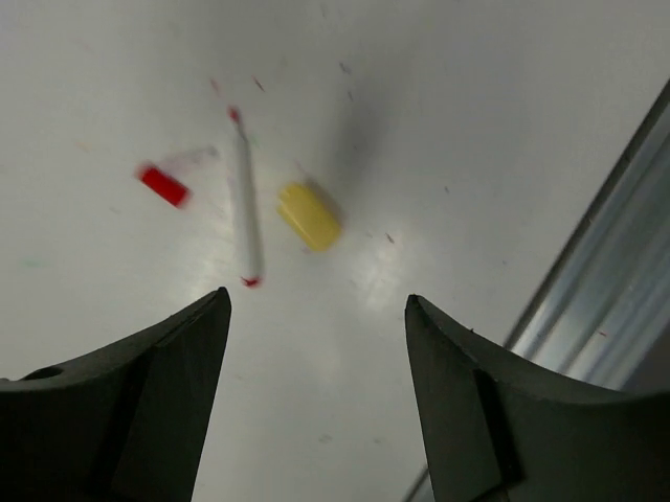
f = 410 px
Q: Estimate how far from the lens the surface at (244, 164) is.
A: The camera is 26.3 cm from the surface at (244, 164).
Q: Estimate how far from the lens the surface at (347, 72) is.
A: The camera is 24.9 cm from the surface at (347, 72).
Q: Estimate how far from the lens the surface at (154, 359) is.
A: The camera is 8.7 cm from the surface at (154, 359).
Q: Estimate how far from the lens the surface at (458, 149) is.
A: The camera is 26.0 cm from the surface at (458, 149).
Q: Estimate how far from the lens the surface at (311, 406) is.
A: The camera is 31.1 cm from the surface at (311, 406).
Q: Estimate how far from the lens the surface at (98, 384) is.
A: The camera is 6.8 cm from the surface at (98, 384).
